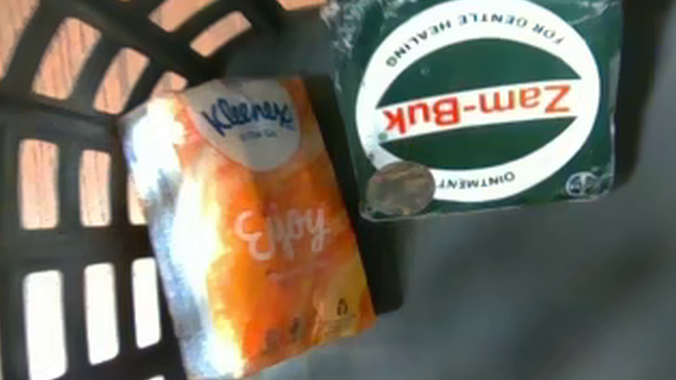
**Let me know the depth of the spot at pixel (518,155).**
18.1 cm

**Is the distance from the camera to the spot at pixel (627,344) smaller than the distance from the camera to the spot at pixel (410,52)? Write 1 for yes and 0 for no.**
0

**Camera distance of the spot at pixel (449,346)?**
20.7 cm

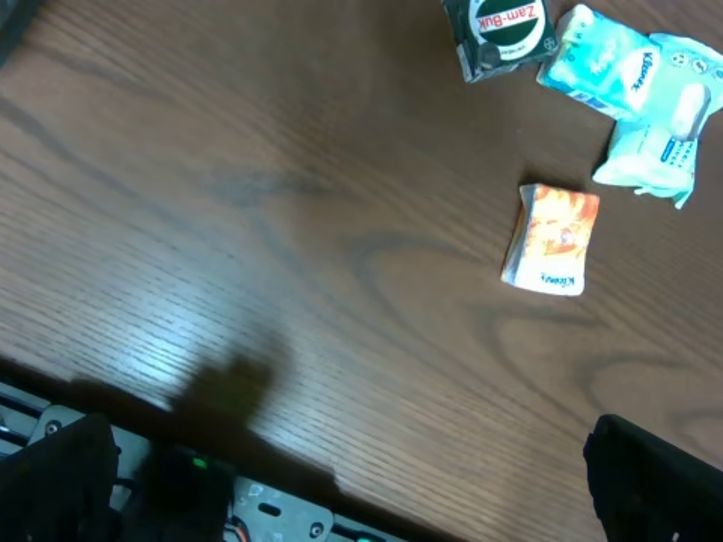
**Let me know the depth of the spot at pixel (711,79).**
35.4 cm

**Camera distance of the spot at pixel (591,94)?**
34.9 cm

